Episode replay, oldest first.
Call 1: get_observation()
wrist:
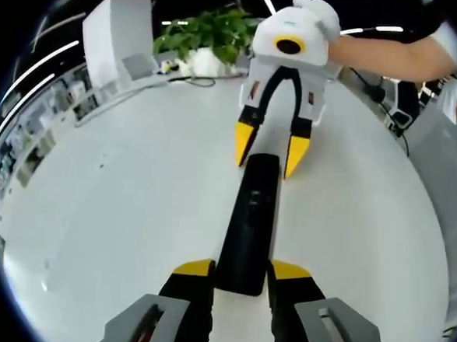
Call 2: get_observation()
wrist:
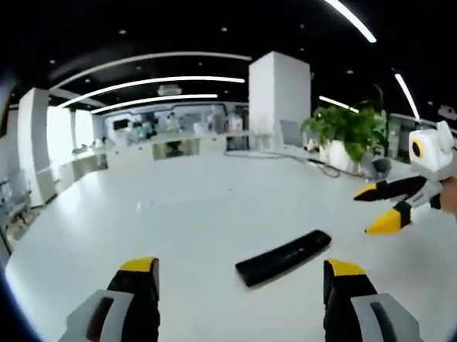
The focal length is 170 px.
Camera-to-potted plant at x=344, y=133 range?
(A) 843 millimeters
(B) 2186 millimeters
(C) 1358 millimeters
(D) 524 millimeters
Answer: (D)
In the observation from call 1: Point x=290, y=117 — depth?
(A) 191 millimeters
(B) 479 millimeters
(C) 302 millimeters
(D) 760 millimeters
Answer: (C)
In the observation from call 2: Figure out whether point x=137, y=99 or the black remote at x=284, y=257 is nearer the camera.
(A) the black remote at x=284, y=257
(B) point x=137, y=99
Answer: (A)
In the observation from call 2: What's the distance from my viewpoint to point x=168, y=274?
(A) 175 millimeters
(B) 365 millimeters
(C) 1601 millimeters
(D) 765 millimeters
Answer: (A)
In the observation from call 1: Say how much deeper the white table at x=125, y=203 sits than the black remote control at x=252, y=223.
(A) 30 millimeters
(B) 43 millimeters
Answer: (B)
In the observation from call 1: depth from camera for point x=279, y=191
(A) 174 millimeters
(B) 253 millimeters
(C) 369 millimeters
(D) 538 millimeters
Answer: (A)
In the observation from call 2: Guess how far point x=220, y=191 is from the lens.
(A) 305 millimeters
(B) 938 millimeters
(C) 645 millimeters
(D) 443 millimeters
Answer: (D)
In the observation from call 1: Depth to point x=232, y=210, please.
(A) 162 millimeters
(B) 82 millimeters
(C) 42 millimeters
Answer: (A)
